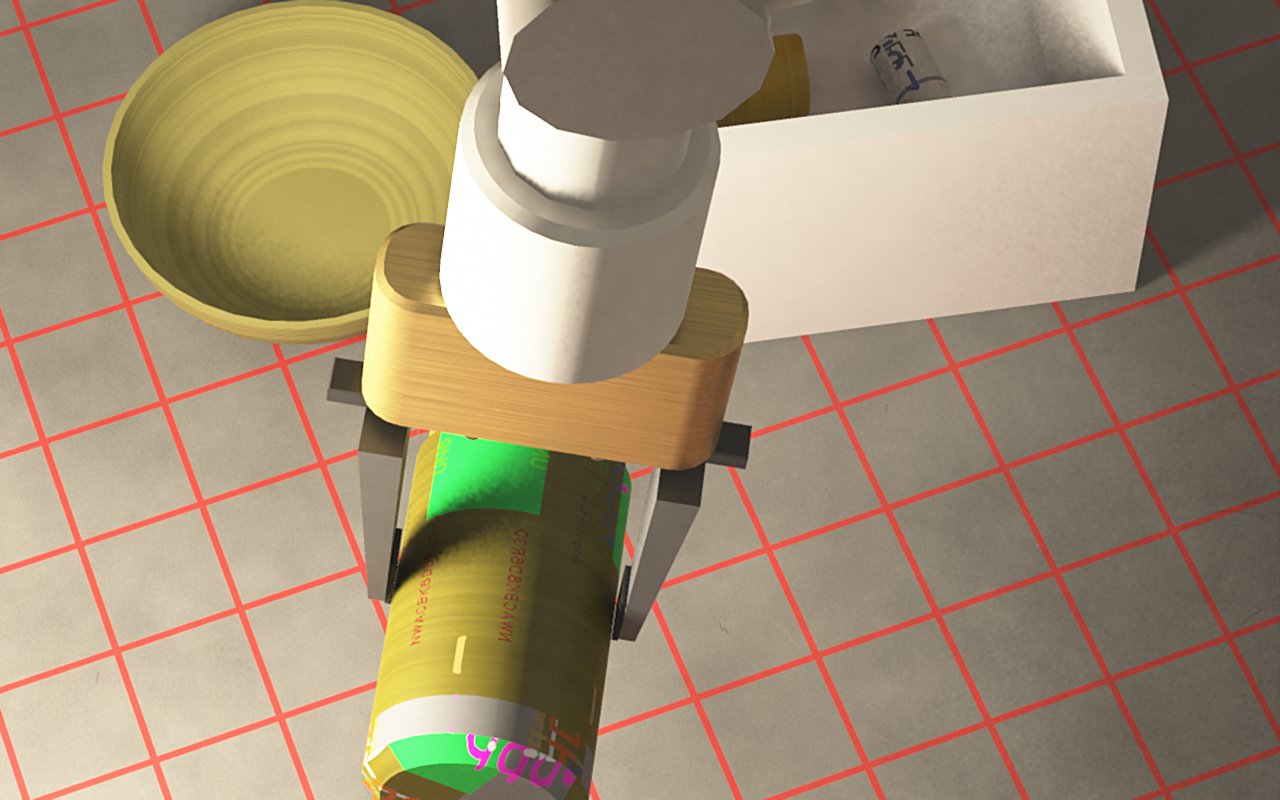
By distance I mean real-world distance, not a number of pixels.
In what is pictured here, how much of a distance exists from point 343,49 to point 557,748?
0.43 metres

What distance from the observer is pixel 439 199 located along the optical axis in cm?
139.6

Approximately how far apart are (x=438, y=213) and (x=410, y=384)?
41.4cm

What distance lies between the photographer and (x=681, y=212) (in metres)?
0.90

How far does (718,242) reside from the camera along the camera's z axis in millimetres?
1316

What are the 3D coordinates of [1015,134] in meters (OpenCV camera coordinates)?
(0.127, -0.090, 1.286)

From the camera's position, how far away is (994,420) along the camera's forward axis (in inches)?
53.44

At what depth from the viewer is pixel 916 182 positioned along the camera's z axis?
130.2 cm

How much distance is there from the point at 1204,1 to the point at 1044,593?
0.875 ft

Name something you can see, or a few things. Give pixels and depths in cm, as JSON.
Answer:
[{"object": "bowl", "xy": [284, 163], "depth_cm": 141.4}]

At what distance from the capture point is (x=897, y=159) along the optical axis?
1.29m

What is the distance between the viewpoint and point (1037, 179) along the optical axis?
51.63 inches

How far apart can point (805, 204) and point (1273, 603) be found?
214 mm

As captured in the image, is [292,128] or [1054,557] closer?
[1054,557]

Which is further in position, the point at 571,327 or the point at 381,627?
the point at 381,627

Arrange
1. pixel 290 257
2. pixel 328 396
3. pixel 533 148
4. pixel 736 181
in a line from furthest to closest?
pixel 290 257 → pixel 736 181 → pixel 328 396 → pixel 533 148

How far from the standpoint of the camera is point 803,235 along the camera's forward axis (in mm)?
1320

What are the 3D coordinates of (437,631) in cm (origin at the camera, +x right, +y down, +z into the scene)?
(-5.7, 6.5, 106.5)
